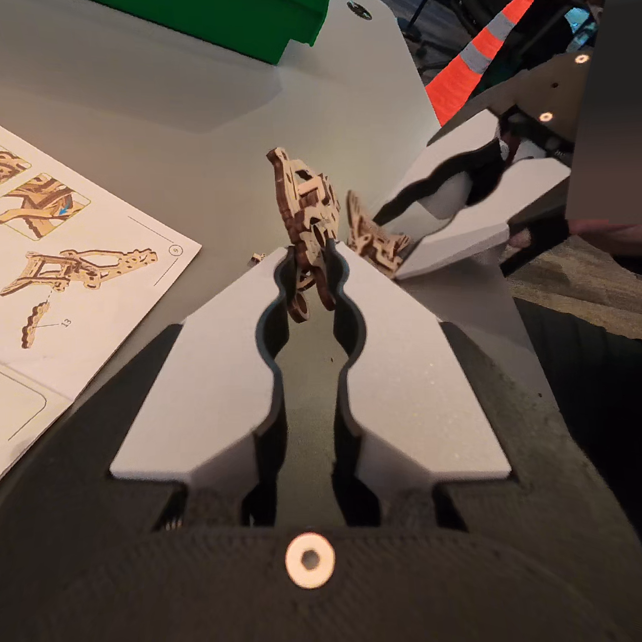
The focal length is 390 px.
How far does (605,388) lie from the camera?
11.05 inches

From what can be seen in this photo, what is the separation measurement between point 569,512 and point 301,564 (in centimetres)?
4.0

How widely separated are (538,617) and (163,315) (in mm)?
156

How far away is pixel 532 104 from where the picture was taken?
0.698 ft

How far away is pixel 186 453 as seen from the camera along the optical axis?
68mm

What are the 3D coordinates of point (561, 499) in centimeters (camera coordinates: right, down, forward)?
(3.6, 2.7, 6.3)

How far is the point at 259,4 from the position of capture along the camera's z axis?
10.11 inches

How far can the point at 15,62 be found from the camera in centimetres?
19.2

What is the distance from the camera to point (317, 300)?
211mm

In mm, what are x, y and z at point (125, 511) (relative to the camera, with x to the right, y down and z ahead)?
(-29, 28, 60)

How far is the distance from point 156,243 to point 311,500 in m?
0.132

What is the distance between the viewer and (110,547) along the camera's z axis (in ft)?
0.184

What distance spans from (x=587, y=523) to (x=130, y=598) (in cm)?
6.2

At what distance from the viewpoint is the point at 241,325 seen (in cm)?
9.4

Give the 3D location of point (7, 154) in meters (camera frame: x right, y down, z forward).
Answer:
(-0.141, -0.076, 0.168)

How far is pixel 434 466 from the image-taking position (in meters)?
0.067
